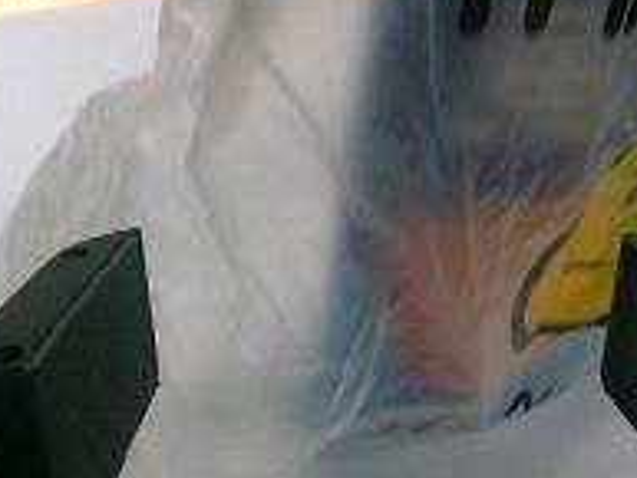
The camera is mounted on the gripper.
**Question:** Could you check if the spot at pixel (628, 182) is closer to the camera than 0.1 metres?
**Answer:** no

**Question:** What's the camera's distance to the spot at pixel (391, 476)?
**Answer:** approximately 0.240 metres

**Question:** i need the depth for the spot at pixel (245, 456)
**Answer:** approximately 0.227 metres

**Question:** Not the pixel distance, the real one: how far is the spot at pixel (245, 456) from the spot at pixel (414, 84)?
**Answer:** approximately 0.141 metres

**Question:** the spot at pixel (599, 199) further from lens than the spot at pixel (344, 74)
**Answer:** yes

